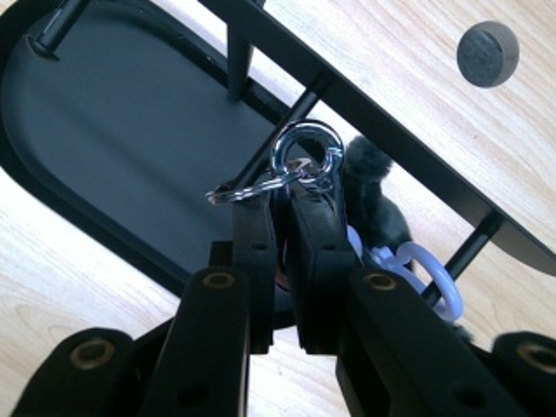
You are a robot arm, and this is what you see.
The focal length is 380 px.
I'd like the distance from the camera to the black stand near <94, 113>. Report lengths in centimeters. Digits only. 26.9
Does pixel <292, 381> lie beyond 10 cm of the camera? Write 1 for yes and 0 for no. 1
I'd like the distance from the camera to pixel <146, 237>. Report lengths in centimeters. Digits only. 28.5
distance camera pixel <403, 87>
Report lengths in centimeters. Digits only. 30.2
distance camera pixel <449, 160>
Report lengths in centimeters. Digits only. 31.2
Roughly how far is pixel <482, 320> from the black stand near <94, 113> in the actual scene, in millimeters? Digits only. 354
